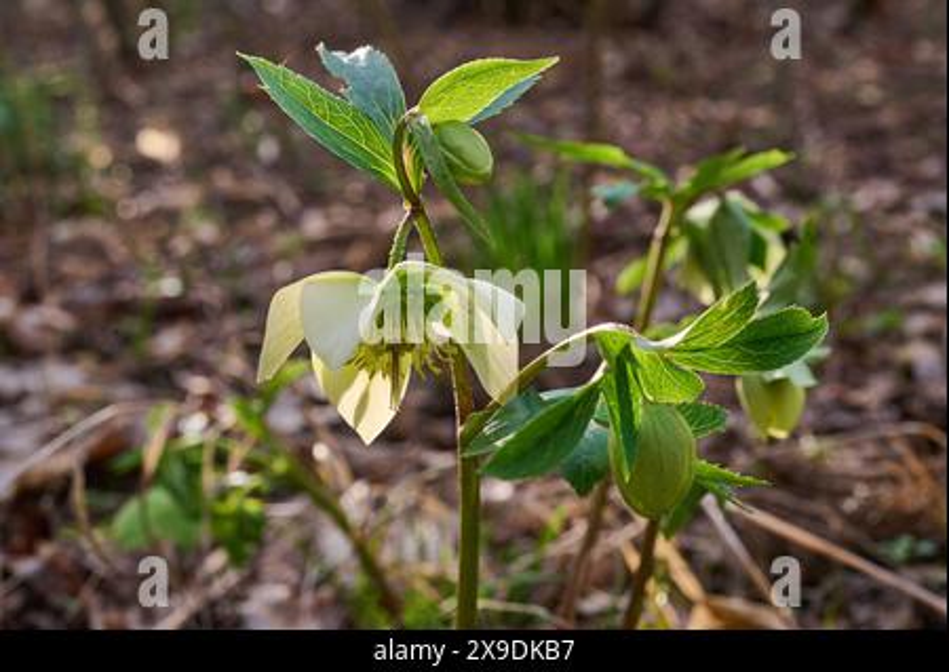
### In this picture, how far from the camera is the green stem located at <460, 409>, in cm?
About 46.7 cm.

### Could you tell me how long the small green leaflet located at <758, 344> is in the real world, in cm?
About 3.7 cm.

### will need to grip the flower bud located at <659, 462>, how wide is it
In cm, please.
About 2.0 cm.

### Longest side of the white hellebore flower located at <391, 336> — how long, in cm?
About 6.1 cm.

### Edge to edge, how wide is the green stem located at <460, 409>, in cm?
About 0.5 cm.

